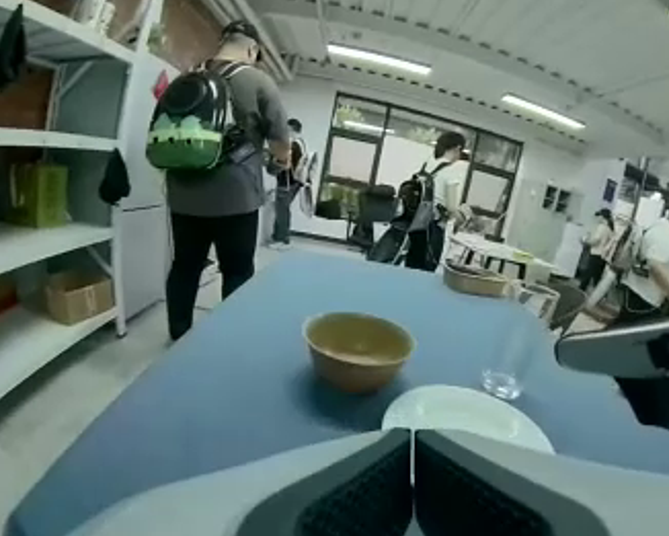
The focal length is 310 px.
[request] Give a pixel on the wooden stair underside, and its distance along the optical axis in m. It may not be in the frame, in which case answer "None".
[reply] None
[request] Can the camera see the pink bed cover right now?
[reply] No.
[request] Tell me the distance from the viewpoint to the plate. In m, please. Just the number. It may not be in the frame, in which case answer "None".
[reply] 0.26
